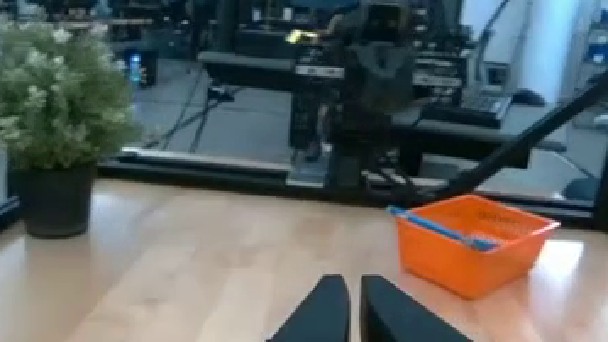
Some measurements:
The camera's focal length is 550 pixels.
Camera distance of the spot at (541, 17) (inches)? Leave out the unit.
142.2
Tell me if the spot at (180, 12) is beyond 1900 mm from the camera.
Yes.
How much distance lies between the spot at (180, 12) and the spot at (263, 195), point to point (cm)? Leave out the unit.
430.8
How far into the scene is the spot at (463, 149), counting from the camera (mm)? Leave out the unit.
1038
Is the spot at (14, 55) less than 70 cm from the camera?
Yes.
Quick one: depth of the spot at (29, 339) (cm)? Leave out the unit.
39.6
